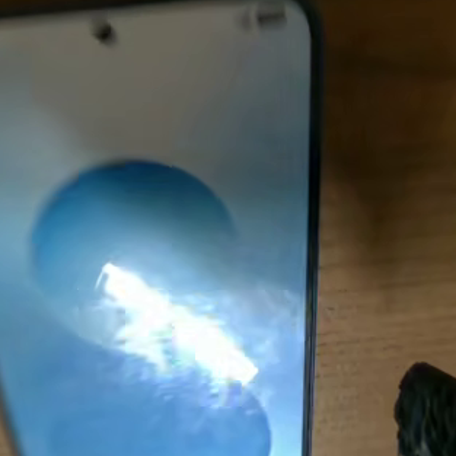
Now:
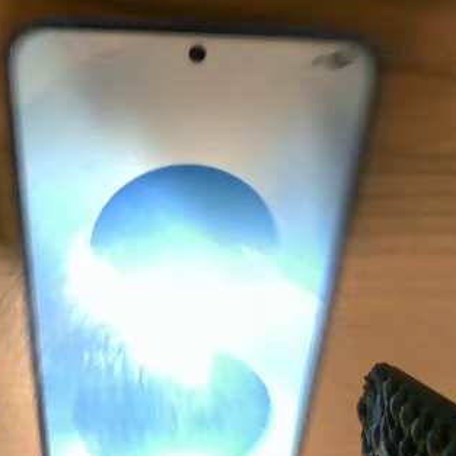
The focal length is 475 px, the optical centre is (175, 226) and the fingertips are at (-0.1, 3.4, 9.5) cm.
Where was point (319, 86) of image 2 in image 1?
[250, 52]
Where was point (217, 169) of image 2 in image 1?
[157, 164]
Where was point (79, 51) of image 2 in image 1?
out of view
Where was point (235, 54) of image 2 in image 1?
[147, 27]
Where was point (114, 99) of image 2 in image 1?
[23, 96]
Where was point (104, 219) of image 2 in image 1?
[40, 229]
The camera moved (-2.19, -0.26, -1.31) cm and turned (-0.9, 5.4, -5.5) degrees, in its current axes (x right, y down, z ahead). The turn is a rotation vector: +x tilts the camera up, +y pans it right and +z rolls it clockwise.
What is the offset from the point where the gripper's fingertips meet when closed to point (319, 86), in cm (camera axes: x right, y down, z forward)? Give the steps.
Match in image 1: (250, 52)
Lens distortion: small
Without the rotation = (250, 52) rotated by (0.9, -5.4, 5.5) degrees = (222, 51)
Shift in x = 222 - 319 = -97 px
Pixels from centre = 222 - 175 = 47 px
Depth = (focal length * move right - pixels from centre * move ahead) / shift = (475 * (-2.19) - 47 * (-1.31)) / (-97) = (-1040.25 - (-61.57)) / (-97) = -978.68 / (-97) = 10.1 cm
Right of the camera = (x - centre x) * depth / focal length = (319 - 175) * 10.1 / 475 = 3.1 cm
Down from the camera = (y - centre y) * depth / focal length = (86 - 226) * 10.1 / 475 = -3.0 cm
From the fingertips = (right, down, depth) - fingertips = (3.1, -3.0, 10.1) - (-0.1, 3.4, 9.5) = (3.2, -6.4, 0.6) cm
Between the fingers? no
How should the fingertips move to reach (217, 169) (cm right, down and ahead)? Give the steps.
Match in image 1: (157, 164)
Lens distortion: small
Without the rotation = (157, 164) rotated by (0.9, -5.4, 5.5) degrees = (118, 152)
Shift in x = 118 - 217 = -99 px
Pixels from centre = 118 - 175 = -57 px
Depth = (focal length * move right - pixels from centre * move ahead) / shift = (475 * (-2.19) - (-57) * (-1.31)) / (-99) = (-1040.25 - 74.67) / (-99) = -1114.92 / (-99) = 11.3 cm
Right of the camera = (x - centre x) * depth / focal length = (217 - 175) * 11.3 / 475 = 1.0 cm
Down from the camera = (y - centre y) * depth / focal length = (169 - 226) * 11.3 / 475 = -1.4 cm
From the fingertips = (right, down, depth) - fingertips = (1.0, -1.4, 11.3) - (-0.1, 3.4, 9.5) = (1.1, -4.8, 1.8) cm
Between the fingers? no
